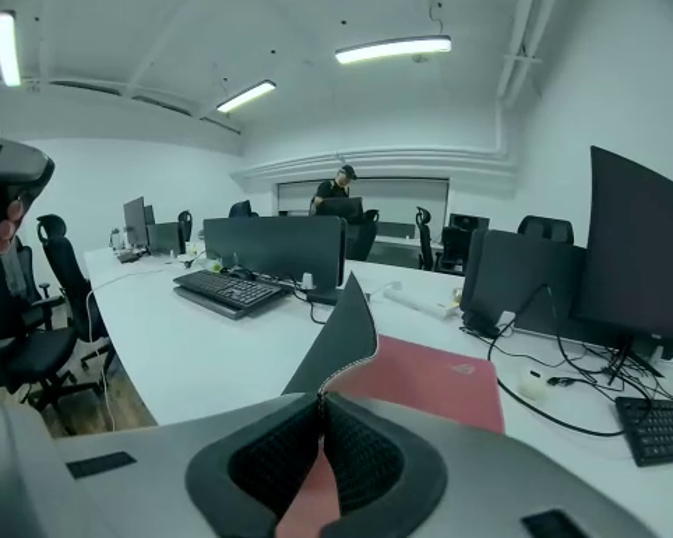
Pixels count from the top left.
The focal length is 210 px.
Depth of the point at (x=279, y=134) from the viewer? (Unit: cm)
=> Roughly 388.5 cm
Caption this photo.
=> A gripper is held over a white desk in an office while a person in a cap stands in the background.
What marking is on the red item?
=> A small pale logo
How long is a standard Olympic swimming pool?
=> A standard Olympic swimming pool is 50 metres long.
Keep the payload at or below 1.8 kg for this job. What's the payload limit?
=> The payload limit is 1.8 kg.
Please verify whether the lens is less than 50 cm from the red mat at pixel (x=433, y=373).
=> Yes
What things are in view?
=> Monitors, keyboards, office chairs, cables, white desks, a red mat, ceiling lights and a person
